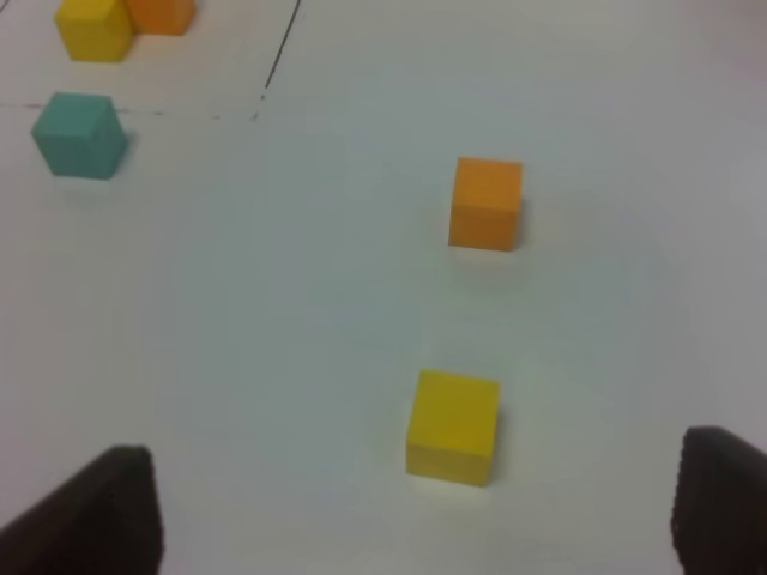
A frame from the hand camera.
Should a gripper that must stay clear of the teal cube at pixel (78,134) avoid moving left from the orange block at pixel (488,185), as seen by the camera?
yes

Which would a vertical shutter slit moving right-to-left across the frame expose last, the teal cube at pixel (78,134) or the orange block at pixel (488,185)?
the teal cube

